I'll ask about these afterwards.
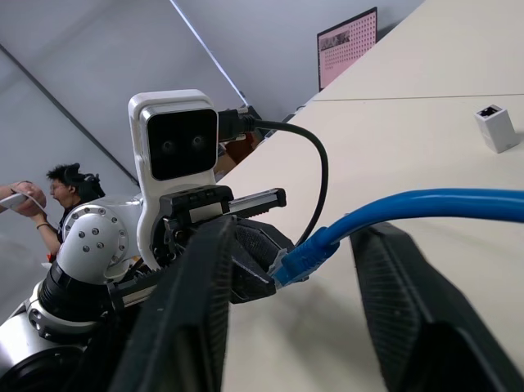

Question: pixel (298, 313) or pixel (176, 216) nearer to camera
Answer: pixel (176, 216)

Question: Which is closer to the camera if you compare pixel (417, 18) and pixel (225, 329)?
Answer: pixel (225, 329)

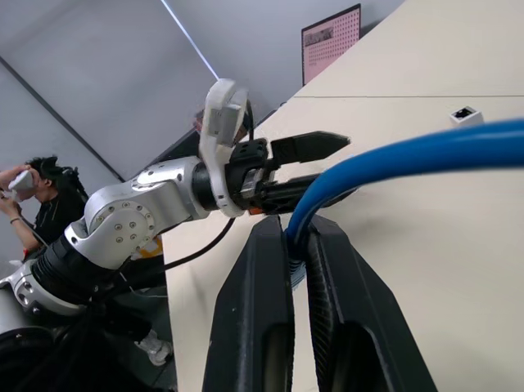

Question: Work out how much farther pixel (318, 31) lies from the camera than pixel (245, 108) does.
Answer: 78.9 centimeters

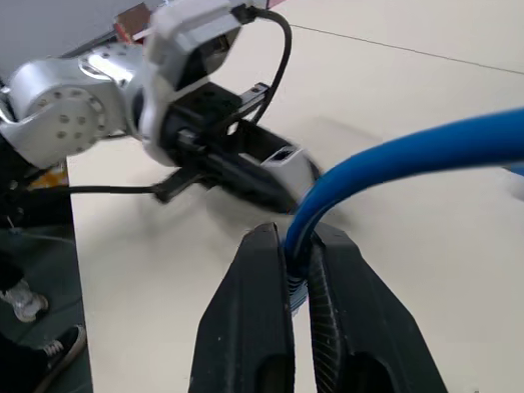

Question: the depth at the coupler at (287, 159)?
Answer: 22.4 centimeters

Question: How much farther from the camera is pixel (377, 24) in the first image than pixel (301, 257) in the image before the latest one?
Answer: 86.8 centimeters

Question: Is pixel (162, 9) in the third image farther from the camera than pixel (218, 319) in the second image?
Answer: yes

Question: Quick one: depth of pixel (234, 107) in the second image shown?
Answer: 22.8 centimeters

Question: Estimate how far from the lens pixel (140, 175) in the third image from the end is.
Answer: 18.5 centimeters

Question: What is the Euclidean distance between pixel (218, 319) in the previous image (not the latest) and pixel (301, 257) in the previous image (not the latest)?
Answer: 3.4 centimeters

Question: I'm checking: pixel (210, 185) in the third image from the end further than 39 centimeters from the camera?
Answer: no

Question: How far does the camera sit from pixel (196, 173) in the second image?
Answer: 27.3 centimeters

